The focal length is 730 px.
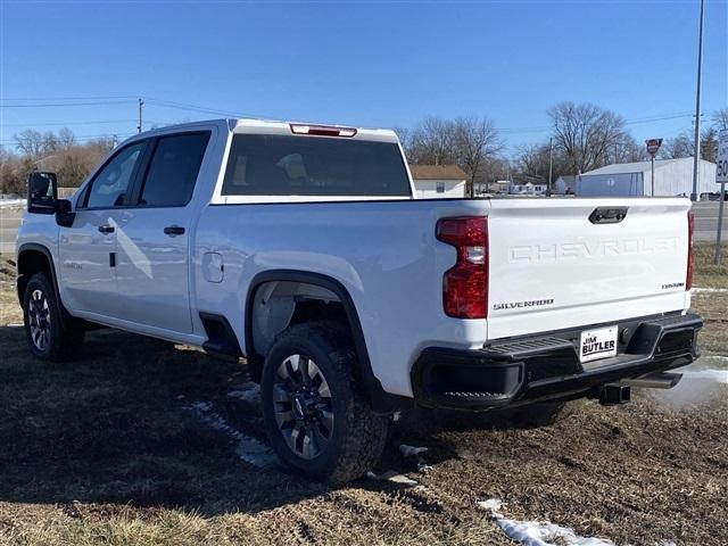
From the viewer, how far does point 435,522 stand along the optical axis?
3.42m

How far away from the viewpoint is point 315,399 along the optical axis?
392cm

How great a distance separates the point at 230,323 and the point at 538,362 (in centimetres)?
201

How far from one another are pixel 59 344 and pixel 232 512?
3.76m

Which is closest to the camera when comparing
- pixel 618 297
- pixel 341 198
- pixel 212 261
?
pixel 618 297

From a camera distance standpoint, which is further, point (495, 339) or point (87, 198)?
point (87, 198)

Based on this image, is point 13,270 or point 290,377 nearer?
point 290,377

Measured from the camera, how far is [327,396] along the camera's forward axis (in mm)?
3844

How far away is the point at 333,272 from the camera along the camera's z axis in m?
3.71

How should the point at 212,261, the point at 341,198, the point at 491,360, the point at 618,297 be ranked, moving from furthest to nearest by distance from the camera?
the point at 341,198
the point at 212,261
the point at 618,297
the point at 491,360

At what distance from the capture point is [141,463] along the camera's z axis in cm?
425

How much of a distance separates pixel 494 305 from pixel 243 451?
2024 mm

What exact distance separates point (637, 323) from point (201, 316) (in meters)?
2.67

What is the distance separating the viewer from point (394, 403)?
11.8ft

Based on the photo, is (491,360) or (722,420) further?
(722,420)

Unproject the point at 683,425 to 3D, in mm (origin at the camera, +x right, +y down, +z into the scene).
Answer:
(2134, 1023, 4863)

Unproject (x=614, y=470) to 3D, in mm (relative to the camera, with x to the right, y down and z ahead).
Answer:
(1413, 1112, 4098)

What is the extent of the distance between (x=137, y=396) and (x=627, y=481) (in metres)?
3.65

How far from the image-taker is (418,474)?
13.3 feet

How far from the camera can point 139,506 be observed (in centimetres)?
363

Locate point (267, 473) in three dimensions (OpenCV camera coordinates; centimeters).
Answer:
(-54, 113, 409)

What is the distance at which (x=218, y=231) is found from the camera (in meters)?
4.51

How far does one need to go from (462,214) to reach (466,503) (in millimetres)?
1484
